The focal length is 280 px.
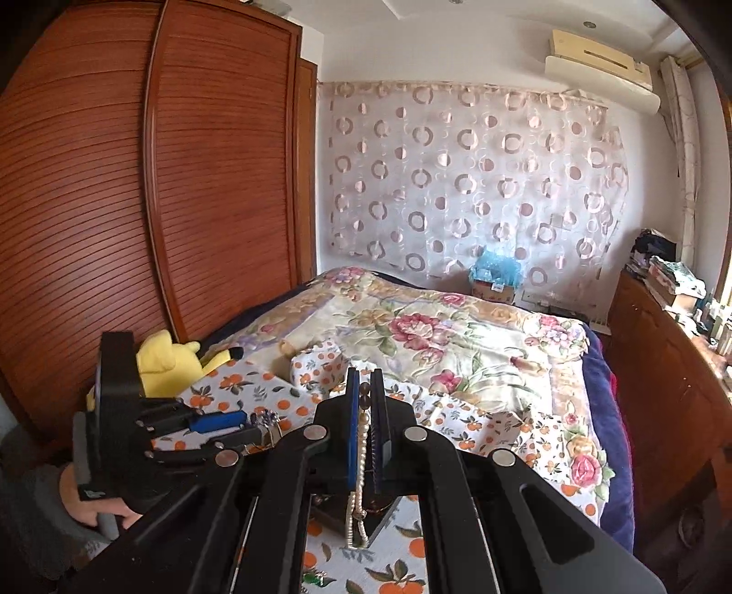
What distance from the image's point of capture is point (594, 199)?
128.6cm

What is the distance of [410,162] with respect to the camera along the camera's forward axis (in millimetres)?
1800

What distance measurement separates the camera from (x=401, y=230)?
2.06 m

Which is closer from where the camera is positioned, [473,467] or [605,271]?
[473,467]

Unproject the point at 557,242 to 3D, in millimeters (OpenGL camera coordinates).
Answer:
(1309, 445, -1558)

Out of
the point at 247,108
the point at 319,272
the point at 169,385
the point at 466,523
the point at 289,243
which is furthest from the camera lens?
the point at 319,272

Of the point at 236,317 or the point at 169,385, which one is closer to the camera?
the point at 169,385

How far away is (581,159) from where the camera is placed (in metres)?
1.24

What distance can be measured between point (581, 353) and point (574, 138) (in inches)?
54.99

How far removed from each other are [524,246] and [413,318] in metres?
1.13

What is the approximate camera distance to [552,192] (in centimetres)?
144.5

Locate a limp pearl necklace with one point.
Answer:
[359,503]

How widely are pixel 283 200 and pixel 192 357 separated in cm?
84.3

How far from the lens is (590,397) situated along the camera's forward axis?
2.383ft

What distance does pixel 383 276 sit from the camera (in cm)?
156.7

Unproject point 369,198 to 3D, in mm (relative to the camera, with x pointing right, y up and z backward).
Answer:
(41, 843, -2053)

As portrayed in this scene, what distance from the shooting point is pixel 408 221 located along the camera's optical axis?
2.01 meters

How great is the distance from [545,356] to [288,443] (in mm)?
1171
